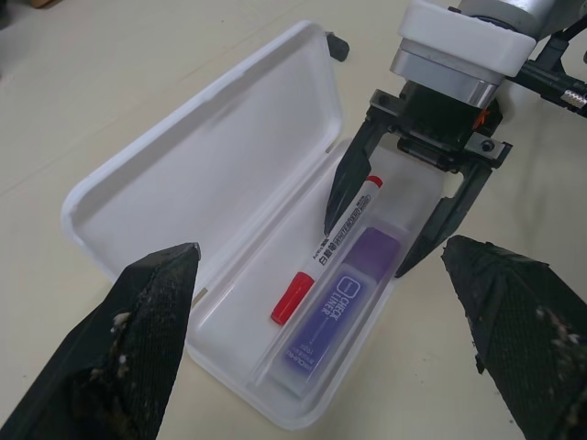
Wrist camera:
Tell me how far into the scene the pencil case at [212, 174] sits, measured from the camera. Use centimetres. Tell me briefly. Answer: The pencil case at [212, 174] sits about 20.5cm away.
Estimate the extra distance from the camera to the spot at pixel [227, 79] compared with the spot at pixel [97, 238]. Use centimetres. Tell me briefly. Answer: By about 3.8cm.
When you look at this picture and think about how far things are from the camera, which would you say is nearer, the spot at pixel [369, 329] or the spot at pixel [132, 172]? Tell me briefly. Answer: Should be the spot at pixel [132, 172].
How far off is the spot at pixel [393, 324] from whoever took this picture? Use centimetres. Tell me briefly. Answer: The depth is 21.3cm.
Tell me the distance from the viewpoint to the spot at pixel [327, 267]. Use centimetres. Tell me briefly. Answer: 23.0cm from the camera.
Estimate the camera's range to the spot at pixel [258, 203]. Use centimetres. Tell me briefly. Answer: 25.3cm or so.
